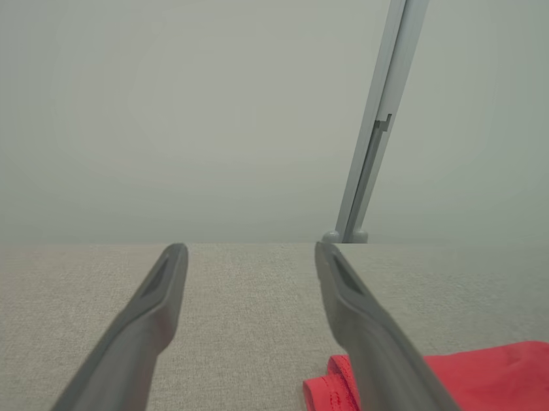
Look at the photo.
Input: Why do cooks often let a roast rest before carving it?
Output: Resting helps the meat hold on to its juices when it is cut.
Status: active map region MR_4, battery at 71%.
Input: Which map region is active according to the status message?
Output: The active map region is MR_4.
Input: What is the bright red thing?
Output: A piece of fabric
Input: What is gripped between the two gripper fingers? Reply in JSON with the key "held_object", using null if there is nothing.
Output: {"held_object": null}
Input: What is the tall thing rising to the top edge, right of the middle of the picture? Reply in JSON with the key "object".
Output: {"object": "metal post"}
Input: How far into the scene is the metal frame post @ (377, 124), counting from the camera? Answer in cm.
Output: 68.6 centimetres.
